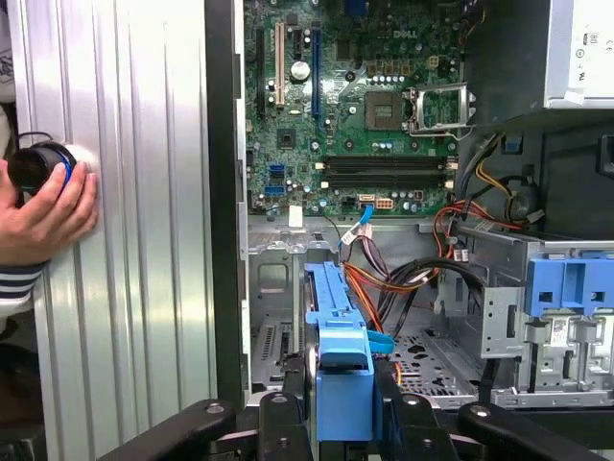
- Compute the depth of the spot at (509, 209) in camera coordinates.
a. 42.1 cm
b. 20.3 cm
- a. 42.1 cm
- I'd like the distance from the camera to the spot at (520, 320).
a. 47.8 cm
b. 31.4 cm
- b. 31.4 cm
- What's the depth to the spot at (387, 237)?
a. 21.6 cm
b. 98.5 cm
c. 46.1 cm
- c. 46.1 cm
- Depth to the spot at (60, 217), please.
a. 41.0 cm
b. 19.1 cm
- a. 41.0 cm
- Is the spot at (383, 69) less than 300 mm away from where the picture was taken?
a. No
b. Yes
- a. No
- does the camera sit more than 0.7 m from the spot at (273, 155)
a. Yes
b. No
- b. No
